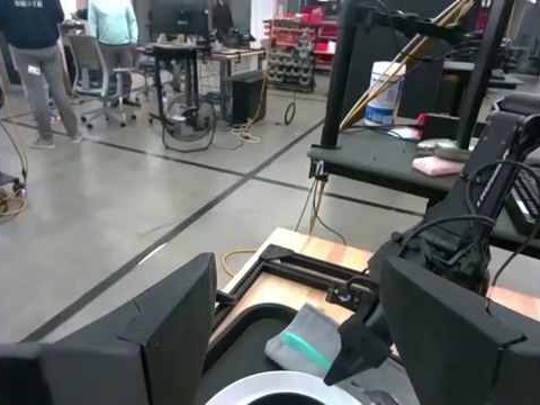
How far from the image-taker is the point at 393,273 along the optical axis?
9.5 centimetres

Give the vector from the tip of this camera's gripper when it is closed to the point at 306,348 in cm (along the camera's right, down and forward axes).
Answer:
(5.0, 21.6, 47.7)

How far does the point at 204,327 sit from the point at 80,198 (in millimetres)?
3100

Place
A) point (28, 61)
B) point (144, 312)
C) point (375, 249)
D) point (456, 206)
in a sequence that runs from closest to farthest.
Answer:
1. point (144, 312)
2. point (456, 206)
3. point (375, 249)
4. point (28, 61)

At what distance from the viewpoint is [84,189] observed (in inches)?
116.37

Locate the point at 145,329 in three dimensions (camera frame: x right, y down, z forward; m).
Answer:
(-0.021, 0.022, 0.062)

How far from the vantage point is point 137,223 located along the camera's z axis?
2.532 m

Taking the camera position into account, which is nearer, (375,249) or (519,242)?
(519,242)

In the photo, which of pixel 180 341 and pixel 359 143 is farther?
pixel 359 143

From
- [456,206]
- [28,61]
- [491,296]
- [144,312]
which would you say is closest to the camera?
[144,312]

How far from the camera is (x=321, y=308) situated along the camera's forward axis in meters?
0.689

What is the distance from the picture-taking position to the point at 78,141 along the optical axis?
3935mm

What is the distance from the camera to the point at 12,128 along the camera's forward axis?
13.280ft

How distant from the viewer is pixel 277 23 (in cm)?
484.1

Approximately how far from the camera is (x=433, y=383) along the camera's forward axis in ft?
0.252

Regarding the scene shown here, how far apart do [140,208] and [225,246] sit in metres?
0.842

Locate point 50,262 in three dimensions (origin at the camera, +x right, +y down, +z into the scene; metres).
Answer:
(-1.305, 0.357, 2.123)

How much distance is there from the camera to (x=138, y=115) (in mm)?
4800

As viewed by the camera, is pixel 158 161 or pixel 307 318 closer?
pixel 307 318

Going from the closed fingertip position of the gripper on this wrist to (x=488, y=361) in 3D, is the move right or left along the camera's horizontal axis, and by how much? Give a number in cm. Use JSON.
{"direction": "right", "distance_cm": 2.8}

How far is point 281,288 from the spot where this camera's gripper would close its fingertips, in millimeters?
644

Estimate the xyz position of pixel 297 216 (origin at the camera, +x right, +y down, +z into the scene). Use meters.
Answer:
(0.201, 0.104, 2.687)

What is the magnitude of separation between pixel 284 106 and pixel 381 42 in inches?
132.40

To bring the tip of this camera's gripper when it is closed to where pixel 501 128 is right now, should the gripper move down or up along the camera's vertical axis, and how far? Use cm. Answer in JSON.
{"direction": "up", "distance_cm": 12.1}

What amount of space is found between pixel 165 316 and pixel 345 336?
0.418m

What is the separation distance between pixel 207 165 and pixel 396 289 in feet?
11.314

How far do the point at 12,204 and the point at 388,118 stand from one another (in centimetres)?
276.7
